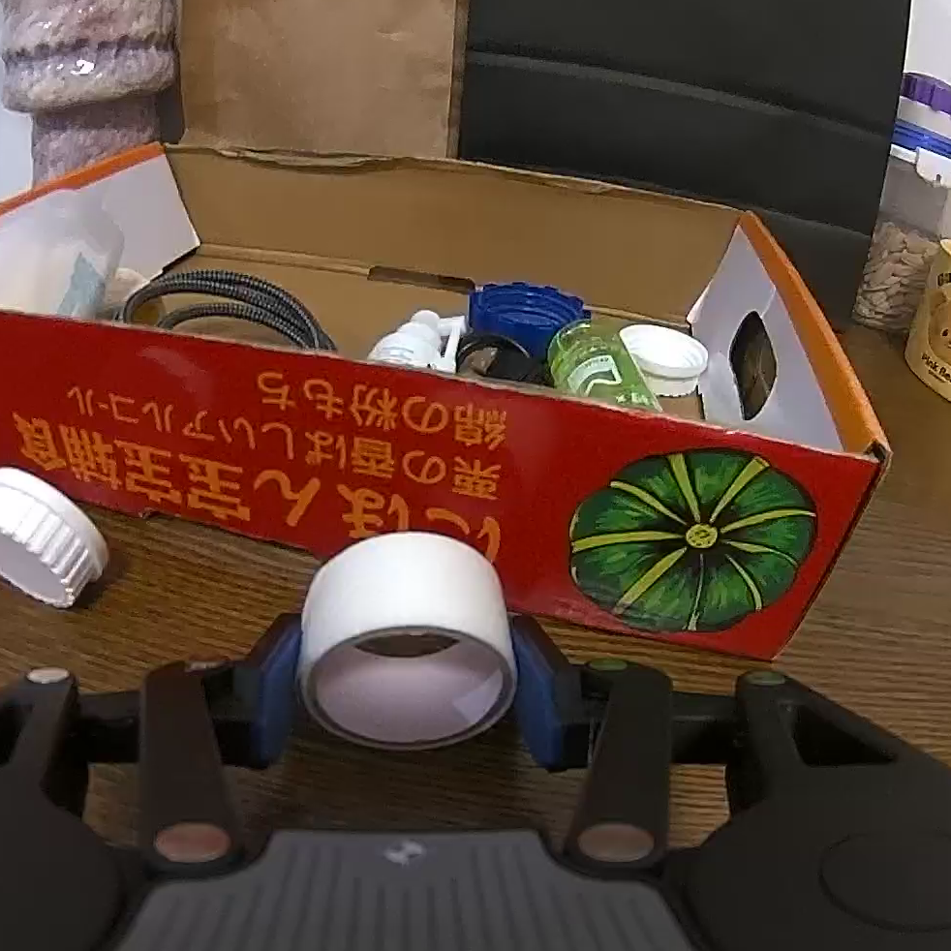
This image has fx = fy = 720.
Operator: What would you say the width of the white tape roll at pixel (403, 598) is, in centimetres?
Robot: 4 centimetres
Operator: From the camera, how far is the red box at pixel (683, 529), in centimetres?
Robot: 16 centimetres
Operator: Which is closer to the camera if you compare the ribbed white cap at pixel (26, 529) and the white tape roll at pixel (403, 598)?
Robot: the white tape roll
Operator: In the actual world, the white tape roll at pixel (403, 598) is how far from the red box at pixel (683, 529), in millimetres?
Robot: 73 millimetres
